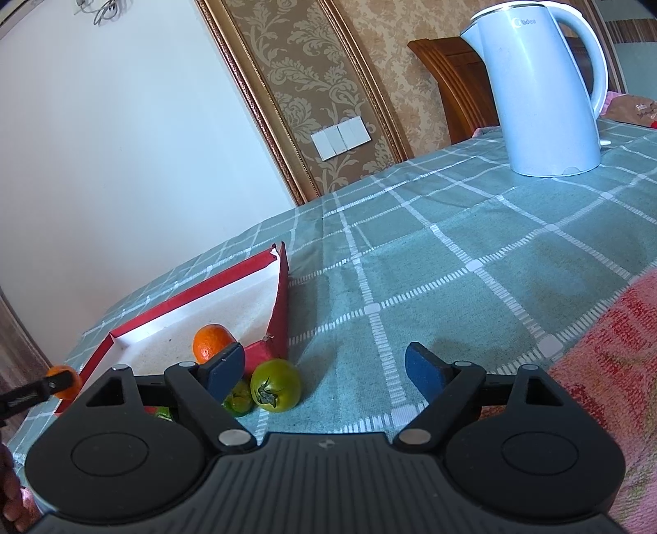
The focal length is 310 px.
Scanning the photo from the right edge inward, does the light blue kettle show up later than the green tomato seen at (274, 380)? no
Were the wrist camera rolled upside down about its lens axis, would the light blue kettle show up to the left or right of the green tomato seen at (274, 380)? left
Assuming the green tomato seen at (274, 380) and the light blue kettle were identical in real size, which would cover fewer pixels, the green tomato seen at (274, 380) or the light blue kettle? the light blue kettle
